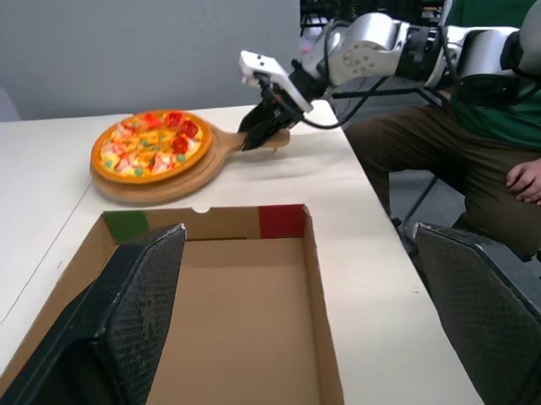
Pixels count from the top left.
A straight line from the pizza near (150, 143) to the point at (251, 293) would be 276mm long.
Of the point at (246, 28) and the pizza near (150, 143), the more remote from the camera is the point at (246, 28).
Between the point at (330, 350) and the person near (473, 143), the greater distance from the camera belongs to the person near (473, 143).
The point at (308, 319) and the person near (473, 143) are 868mm apart.
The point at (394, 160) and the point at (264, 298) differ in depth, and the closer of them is the point at (264, 298).
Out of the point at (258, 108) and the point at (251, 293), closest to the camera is the point at (251, 293).
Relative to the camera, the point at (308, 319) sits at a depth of 280mm.
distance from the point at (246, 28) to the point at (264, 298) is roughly 528mm
